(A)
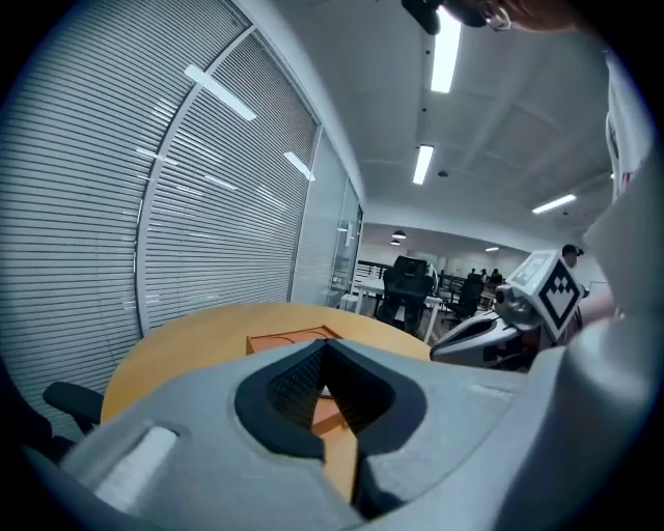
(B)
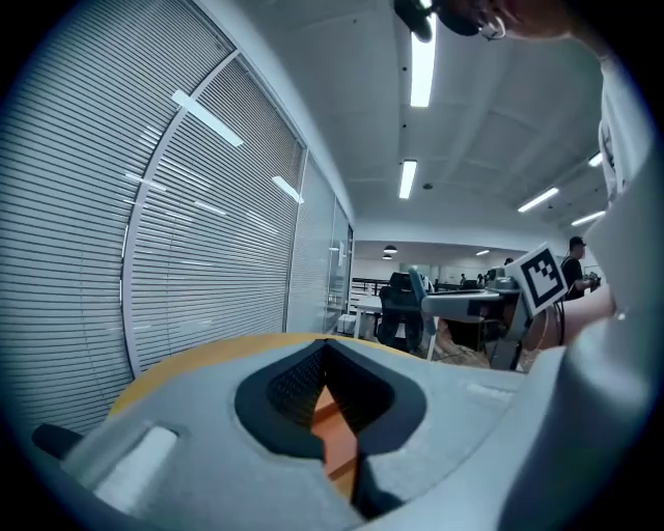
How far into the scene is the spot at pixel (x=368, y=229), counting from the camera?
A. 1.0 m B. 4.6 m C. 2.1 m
B. 4.6 m
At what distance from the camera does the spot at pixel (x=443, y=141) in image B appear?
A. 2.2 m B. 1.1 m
A. 2.2 m
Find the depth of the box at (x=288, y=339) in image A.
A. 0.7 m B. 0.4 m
B. 0.4 m
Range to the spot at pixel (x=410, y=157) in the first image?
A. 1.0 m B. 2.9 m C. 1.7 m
B. 2.9 m
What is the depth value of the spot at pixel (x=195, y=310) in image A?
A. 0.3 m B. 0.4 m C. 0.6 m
C. 0.6 m
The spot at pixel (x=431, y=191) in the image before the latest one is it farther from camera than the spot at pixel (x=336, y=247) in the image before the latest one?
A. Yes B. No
A. Yes
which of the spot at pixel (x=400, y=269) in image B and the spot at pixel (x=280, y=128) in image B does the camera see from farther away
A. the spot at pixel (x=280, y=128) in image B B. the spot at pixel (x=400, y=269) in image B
B. the spot at pixel (x=400, y=269) in image B
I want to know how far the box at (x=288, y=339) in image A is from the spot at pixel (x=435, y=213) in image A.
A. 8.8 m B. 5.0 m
B. 5.0 m
